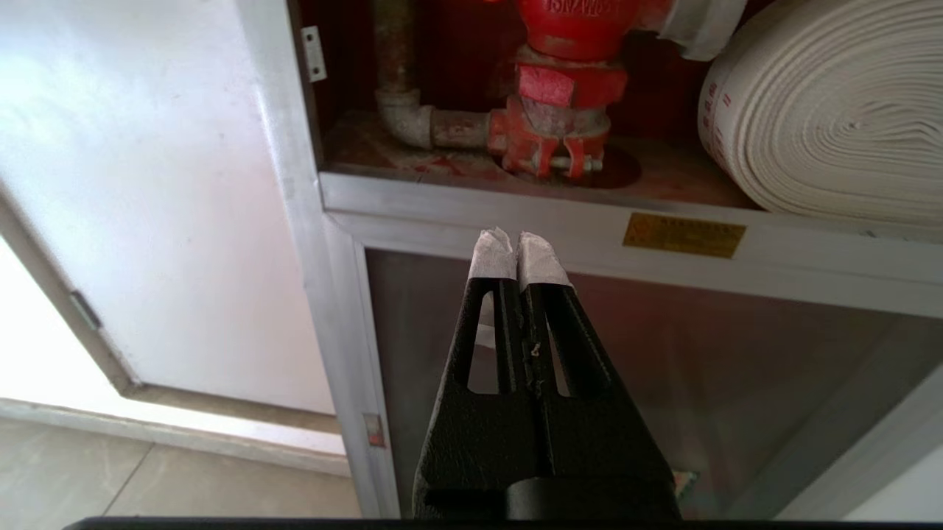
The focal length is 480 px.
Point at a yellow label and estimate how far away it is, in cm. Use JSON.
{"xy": [683, 234], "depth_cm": 39.9}
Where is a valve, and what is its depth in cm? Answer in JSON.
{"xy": [567, 73], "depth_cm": 37.4}
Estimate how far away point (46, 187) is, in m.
0.771
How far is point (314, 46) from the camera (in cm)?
37.0
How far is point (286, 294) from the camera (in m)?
0.851
